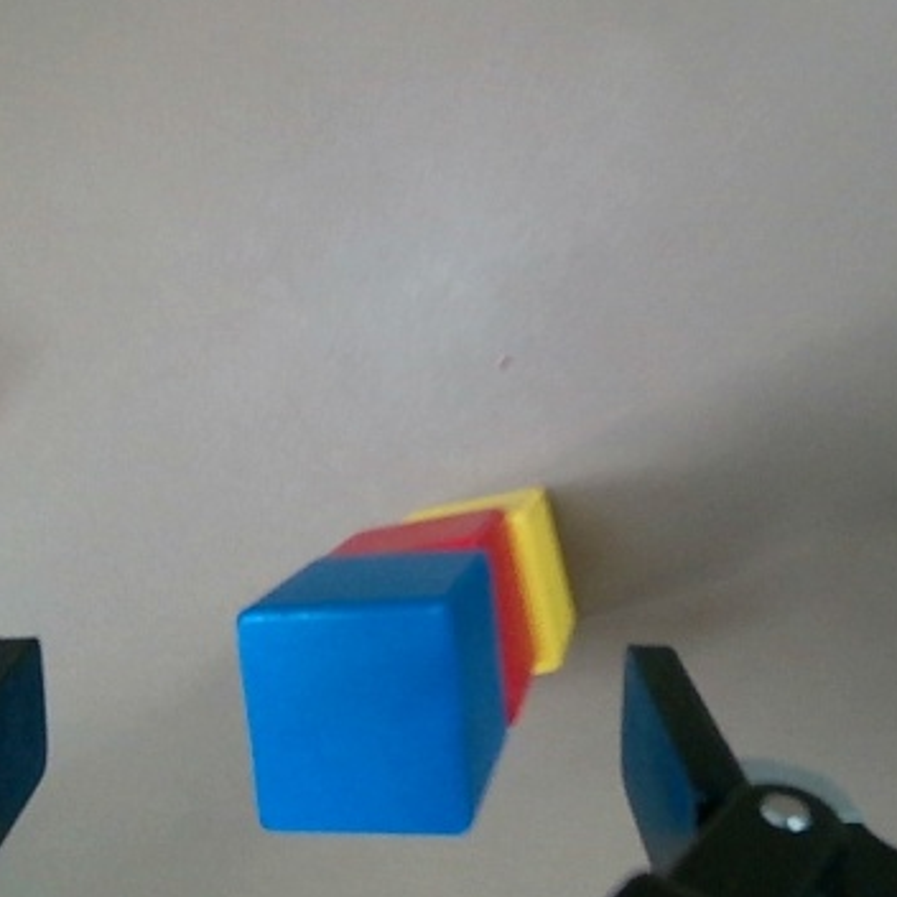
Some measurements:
Move the jaws to point at the blue cube at (365, 686): how far each way? (Unit: cm) Return JSON. Use signs: + is left and down.
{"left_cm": -0.2, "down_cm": 2.2}

The yellow cube at (538, 564), left of the hand or right of it? Return JSON.
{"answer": "right"}

How far should the end effector advance along its axis to be level with the yellow cube at (538, 564)? (Unit: cm) Return JSON.
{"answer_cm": 13.1}

To get my fingers lined up with the red cube at (465, 538), which way and how far do I move sideways? (Unit: cm) Return JSON. Count left as positive.
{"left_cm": -2.7}

How far ahead, along the approach direction, is the red cube at (465, 538) from the gripper fingers? (Unit: cm) Return JSON.
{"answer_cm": 9.6}

